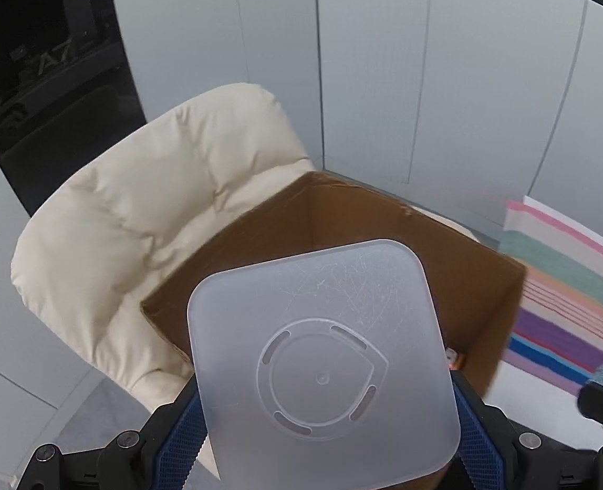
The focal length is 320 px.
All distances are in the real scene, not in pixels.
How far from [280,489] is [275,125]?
20.09 inches

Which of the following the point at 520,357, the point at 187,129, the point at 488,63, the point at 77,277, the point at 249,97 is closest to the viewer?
the point at 77,277

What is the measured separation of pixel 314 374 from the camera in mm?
91

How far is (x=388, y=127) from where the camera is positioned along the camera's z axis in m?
1.127

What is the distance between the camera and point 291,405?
8.8cm

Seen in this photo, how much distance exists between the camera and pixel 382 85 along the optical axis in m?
1.026

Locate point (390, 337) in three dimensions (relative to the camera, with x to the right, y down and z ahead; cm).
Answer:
(2.7, 2.8, 9.3)

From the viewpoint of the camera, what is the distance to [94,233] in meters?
0.346

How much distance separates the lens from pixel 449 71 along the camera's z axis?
0.835 meters

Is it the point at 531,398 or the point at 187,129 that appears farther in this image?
the point at 187,129

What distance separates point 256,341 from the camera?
3.75 inches

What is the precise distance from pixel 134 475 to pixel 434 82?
3.691ft

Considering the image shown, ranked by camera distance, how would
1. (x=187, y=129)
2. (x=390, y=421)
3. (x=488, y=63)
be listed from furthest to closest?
(x=488, y=63) → (x=187, y=129) → (x=390, y=421)

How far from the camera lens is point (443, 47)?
798 mm

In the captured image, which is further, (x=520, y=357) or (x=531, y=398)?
(x=520, y=357)

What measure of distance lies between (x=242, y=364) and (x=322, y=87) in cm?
128.6

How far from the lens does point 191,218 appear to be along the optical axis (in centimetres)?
47.9

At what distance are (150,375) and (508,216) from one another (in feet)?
2.254

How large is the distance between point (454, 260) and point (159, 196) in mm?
393

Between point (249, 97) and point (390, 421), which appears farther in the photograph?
point (249, 97)

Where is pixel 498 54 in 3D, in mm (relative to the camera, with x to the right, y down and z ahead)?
(547, -581, 694)

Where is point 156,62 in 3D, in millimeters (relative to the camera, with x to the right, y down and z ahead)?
(-360, -457, 649)

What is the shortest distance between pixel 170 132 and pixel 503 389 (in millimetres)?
589
